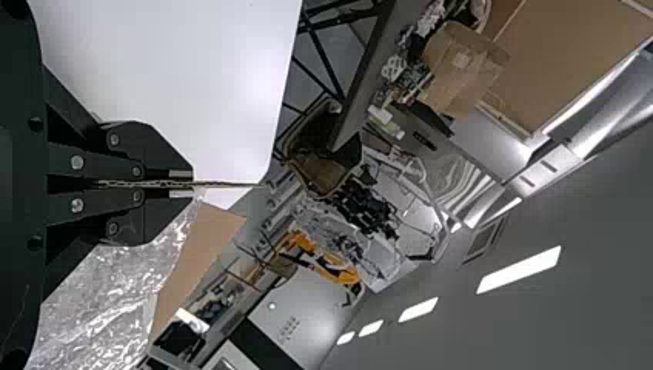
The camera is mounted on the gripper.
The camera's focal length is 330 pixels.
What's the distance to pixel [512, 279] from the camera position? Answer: Somewhere near 367 cm.
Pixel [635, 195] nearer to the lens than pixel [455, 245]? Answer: Yes.
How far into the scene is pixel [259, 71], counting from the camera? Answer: 43 cm or so.
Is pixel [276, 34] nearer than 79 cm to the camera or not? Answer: Yes.
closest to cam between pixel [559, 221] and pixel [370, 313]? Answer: Looks like pixel [559, 221].
